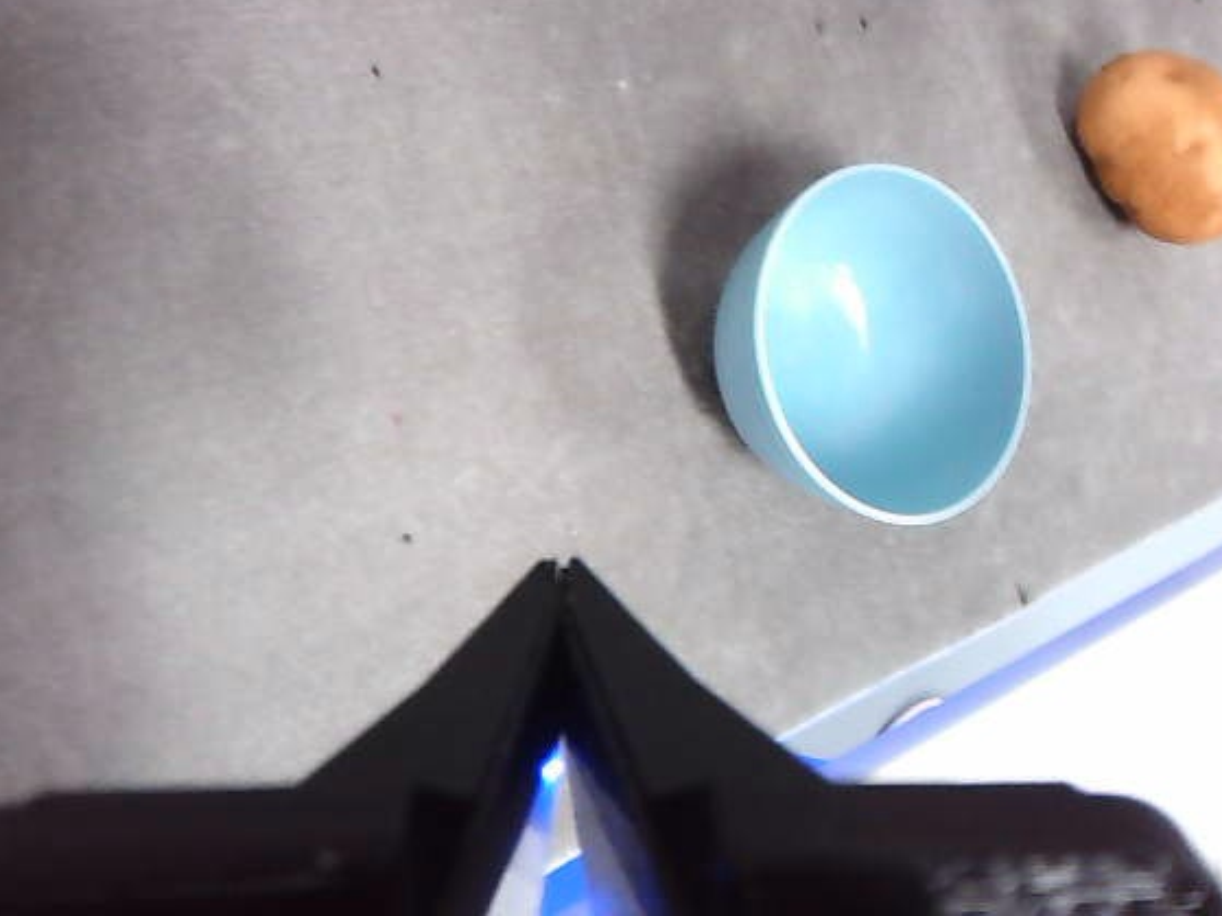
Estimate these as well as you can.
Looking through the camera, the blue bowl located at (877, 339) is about 38.6 centimetres away.
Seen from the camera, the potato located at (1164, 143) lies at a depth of 43.6 centimetres.
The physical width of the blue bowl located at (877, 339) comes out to 11.9 centimetres.
